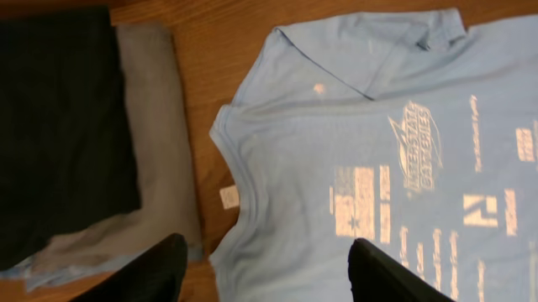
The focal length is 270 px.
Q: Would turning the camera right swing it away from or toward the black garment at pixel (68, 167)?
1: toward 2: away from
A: 2: away from
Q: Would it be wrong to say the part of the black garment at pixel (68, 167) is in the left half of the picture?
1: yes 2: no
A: 2: no
